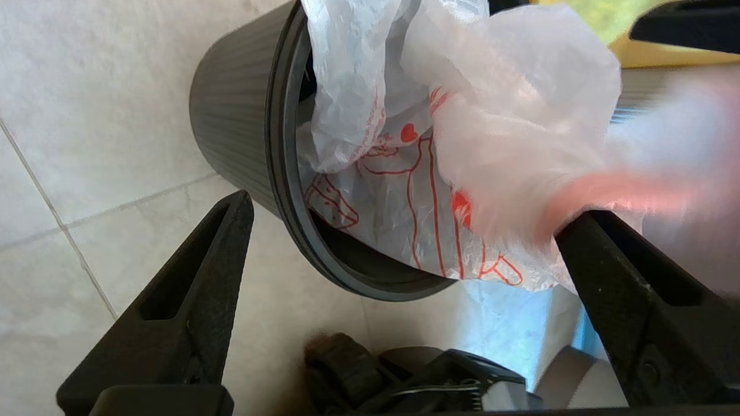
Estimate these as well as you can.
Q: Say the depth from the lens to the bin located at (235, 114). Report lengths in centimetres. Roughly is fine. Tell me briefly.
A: Roughly 28 cm.
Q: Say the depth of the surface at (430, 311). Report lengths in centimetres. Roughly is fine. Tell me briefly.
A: Roughly 76 cm.
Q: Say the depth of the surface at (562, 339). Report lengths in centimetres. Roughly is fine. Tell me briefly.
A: Roughly 122 cm.
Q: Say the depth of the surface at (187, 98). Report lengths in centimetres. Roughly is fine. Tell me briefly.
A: Roughly 41 cm.
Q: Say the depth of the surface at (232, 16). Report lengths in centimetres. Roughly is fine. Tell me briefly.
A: Roughly 42 cm.
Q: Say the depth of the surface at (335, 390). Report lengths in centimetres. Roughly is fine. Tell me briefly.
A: Roughly 51 cm.
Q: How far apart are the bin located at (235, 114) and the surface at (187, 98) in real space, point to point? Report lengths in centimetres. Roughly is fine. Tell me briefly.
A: I'd say 17 cm.
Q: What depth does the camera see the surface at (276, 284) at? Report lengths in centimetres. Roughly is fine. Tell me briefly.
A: Approximately 53 cm.
